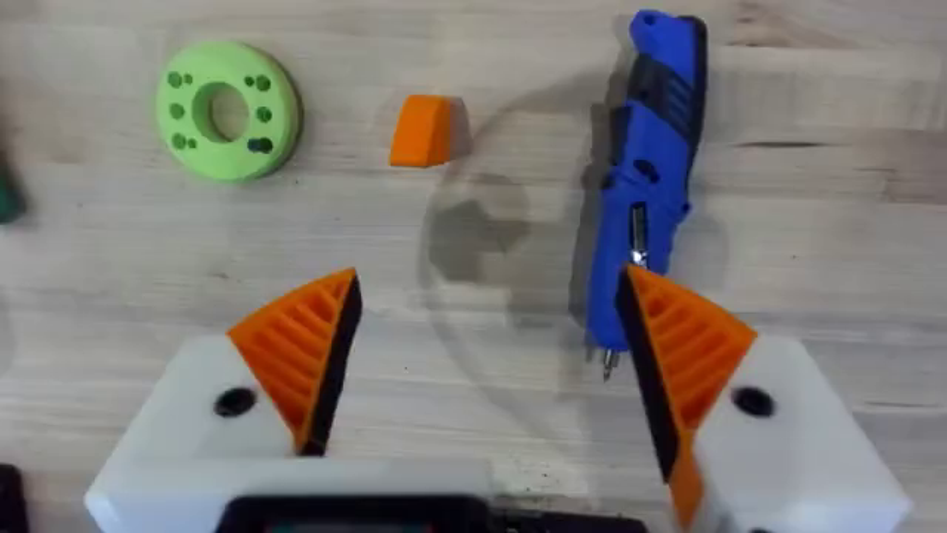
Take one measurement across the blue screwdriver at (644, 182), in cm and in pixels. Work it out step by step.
Physical size ≈ 4.8 cm
Edge pixels: (605, 176), (687, 189)
Apparent size = √((687 − 605)² + (189 − 176)²) = 83 px
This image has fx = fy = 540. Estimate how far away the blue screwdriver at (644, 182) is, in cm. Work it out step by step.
Depth = focal length × physical size ÷ apparent size = 540 × 4.8 ÷ 83 = 31.2 cm
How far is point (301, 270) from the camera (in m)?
0.38
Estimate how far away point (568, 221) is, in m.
0.36
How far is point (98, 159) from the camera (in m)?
0.38
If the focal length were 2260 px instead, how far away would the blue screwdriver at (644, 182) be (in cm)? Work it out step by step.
Depth = focal length × physical size ÷ apparent size = 2260 × 4.8 ÷ 83 = 130.7 cm
